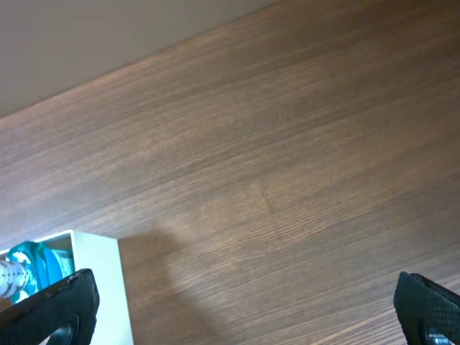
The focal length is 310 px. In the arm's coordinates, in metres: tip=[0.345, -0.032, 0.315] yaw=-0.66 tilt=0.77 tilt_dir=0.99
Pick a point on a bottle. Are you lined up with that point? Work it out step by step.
Bottle: pixel (36, 266)
Where the gripper would land if lowered straight down: (273, 281)
Error right in the image ~ -0.236 m
Error up in the image ~ 0.012 m
Image right, in the arm's axes = (cos(yaw), sin(yaw)) = (cos(-0.66), sin(-0.66)) = (0.790, -0.613)
Image up, in the arm's axes = (-sin(yaw), cos(yaw)) = (0.613, 0.790)
Move = error right * image right + error up * image up = -0.236 * (0.790, -0.613) + 0.012 * (0.613, 0.790) = (-0.179, 0.154) m
Goal = tip + move = (0.345, -0.032) + (-0.179, 0.154) = (0.166, 0.122) m
Length of the move = sqrt((-0.179)**2 + 0.154**2) = 0.236 m
Lined up (within 0.02 m)? 0.236 >= 0.02, so no
